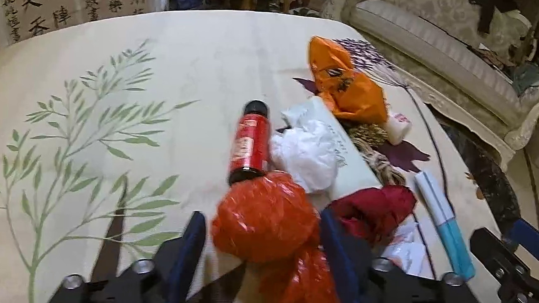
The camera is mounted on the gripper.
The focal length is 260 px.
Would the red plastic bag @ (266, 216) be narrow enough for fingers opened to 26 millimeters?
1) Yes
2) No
2
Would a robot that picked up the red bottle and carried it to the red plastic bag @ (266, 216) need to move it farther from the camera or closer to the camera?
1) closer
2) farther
1
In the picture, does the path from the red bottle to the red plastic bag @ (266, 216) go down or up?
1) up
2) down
2
